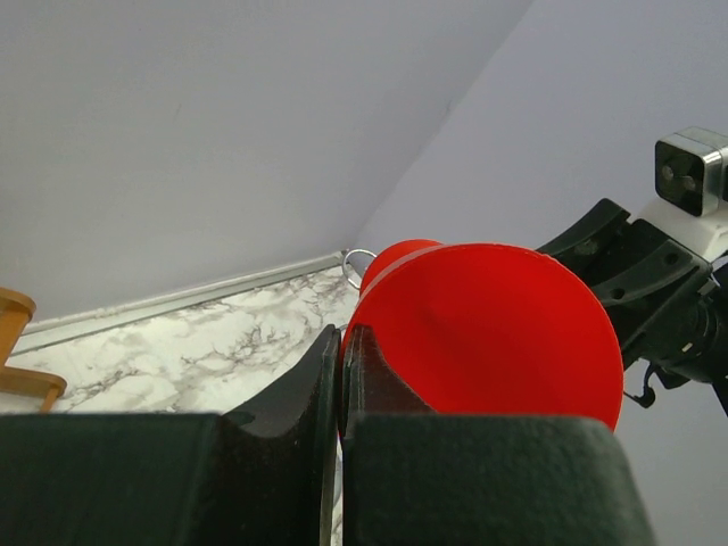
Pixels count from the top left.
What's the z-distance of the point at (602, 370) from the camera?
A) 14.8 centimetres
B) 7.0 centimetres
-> A) 14.8 centimetres
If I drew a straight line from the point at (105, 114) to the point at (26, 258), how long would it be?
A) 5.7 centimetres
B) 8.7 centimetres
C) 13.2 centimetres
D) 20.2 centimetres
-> D) 20.2 centimetres
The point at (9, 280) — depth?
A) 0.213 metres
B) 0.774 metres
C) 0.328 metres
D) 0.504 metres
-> D) 0.504 metres
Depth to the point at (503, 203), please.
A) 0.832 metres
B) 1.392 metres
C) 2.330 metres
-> A) 0.832 metres
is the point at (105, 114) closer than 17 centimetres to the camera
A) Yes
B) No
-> B) No
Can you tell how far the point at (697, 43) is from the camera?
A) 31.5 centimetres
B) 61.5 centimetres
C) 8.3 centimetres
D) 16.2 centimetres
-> B) 61.5 centimetres
